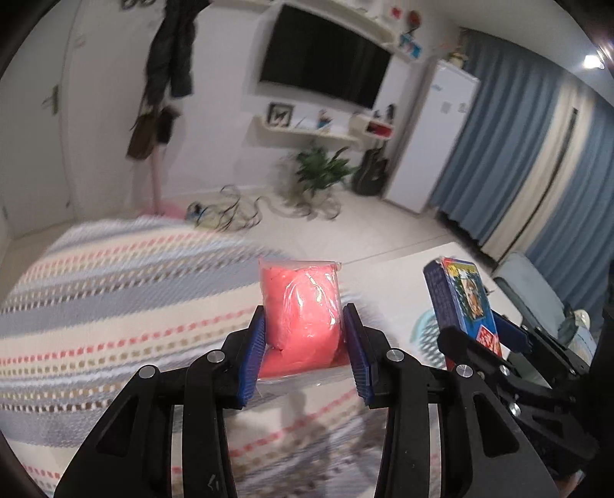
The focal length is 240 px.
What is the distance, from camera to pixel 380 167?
7.595 feet

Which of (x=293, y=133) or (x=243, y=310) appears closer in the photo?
(x=243, y=310)

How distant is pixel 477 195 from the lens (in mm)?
2035

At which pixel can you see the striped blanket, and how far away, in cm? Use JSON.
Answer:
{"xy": [115, 307], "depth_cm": 17.2}

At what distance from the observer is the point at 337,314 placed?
11.1 centimetres

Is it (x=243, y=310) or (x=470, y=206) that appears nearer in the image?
(x=243, y=310)

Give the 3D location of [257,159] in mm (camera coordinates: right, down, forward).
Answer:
(-384, -723, 1693)

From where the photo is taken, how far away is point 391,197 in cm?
241.6

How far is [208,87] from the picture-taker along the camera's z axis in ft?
3.687

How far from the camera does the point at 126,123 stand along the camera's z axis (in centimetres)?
96.3

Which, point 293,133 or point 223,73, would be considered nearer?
point 223,73

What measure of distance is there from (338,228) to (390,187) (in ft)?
3.274

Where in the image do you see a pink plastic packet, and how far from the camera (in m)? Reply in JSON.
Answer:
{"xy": [301, 307], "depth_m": 0.109}

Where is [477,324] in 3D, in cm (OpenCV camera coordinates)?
(9.9, 4.1, 10.6)

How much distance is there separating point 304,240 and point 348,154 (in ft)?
3.566

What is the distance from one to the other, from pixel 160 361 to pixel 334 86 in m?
1.941

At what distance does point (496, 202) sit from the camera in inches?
71.12

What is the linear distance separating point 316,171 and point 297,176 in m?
0.255

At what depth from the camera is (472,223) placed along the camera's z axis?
2.118 m
